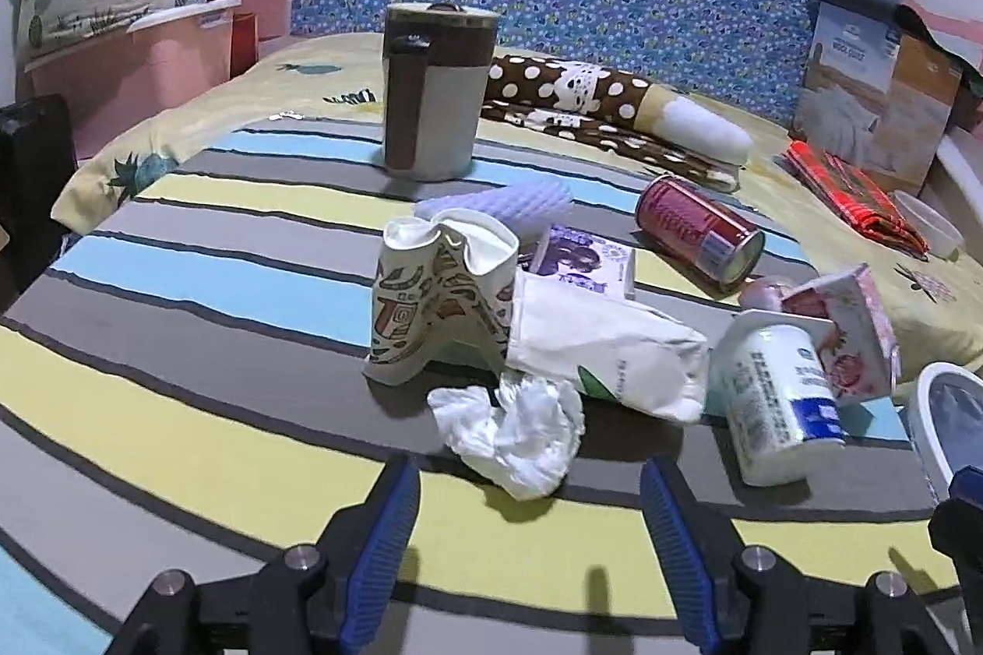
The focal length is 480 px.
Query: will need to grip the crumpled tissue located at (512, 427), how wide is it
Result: approximately 4.6 cm
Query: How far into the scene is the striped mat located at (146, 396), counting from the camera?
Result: approximately 16.1 cm
